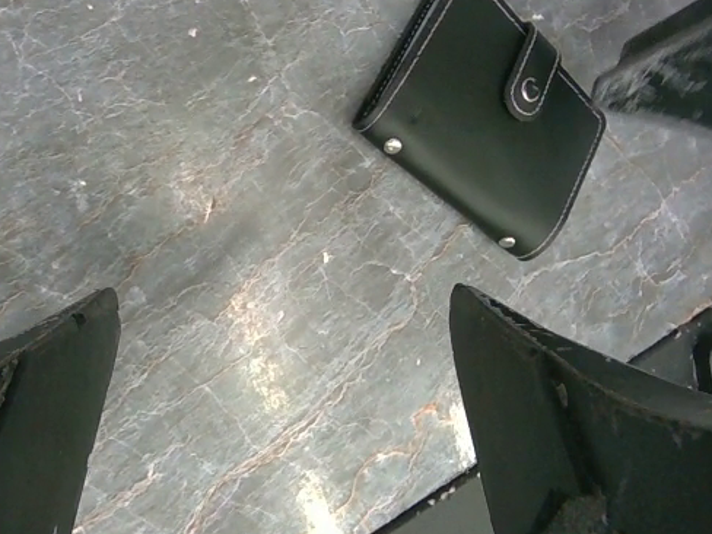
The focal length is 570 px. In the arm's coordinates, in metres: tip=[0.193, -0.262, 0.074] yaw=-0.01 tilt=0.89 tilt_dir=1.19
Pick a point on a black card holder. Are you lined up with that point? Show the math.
Black card holder: at (474, 105)
Going straight down, the gripper lands at: (211, 276)
Error right in the image ~ 0.104 m
Error up in the image ~ 0.065 m
Image right, in the arm's axes = (cos(yaw), sin(yaw)) = (cos(-0.01), sin(-0.01)) = (1.000, -0.010)
Image up, in the arm's axes = (-sin(yaw), cos(yaw)) = (0.010, 1.000)
Move = error right * image right + error up * image up = 0.104 * (1.000, -0.010) + 0.065 * (0.010, 1.000) = (0.105, 0.064) m
New position = tip + move = (0.193, -0.262) + (0.105, 0.064) = (0.298, -0.198) m
Distance to move = sqrt(0.105**2 + 0.064**2) = 0.123 m
Lined up (within 0.02 m)? 0.123 >= 0.02, so no
